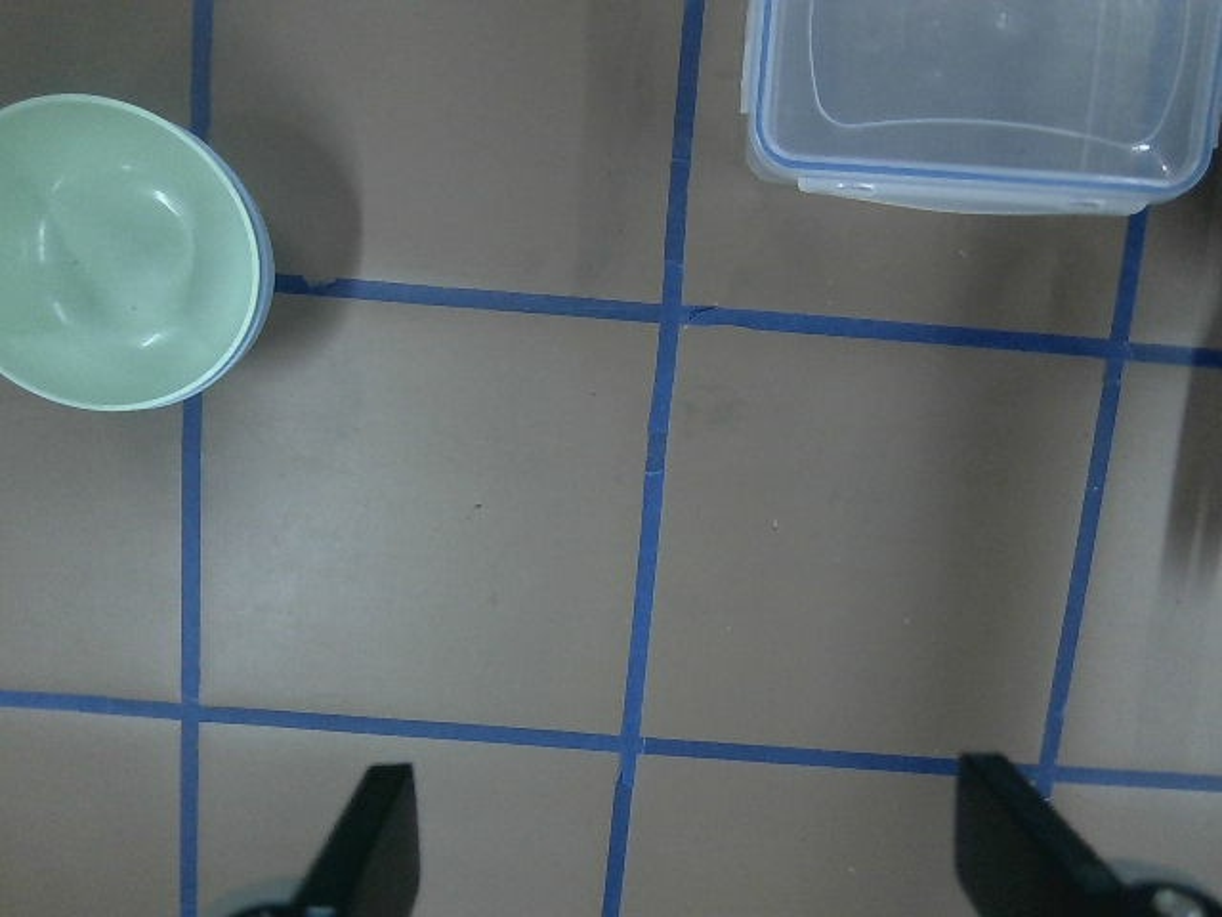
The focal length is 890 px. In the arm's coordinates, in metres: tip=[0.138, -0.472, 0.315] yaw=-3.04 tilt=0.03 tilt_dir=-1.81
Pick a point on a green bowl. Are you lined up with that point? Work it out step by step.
Green bowl: at (138, 272)
Going straight down, the gripper lands at: (633, 516)
Error right in the picture ≈ -0.249 m
Error up in the picture ≈ 0.132 m
Picture right, in the arm's axes = (cos(yaw), sin(yaw)) = (cos(-3.04), sin(-3.04)) = (-0.995, -0.101)
Picture up, in the arm's axes = (-sin(yaw), cos(yaw)) = (0.101, -0.995)
Move = error right * picture right + error up * picture up = -0.249 * (-0.995, -0.101) + 0.132 * (0.101, -0.995) = (0.261, -0.106) m
Target = tip + move = (0.138, -0.472) + (0.261, -0.106) = (0.399, -0.578) m
Length of the move = sqrt(0.261^2 + (-0.106)^2) = 0.282 m
Lined up (within 0.02 m)? 0.282 >= 0.02, so no
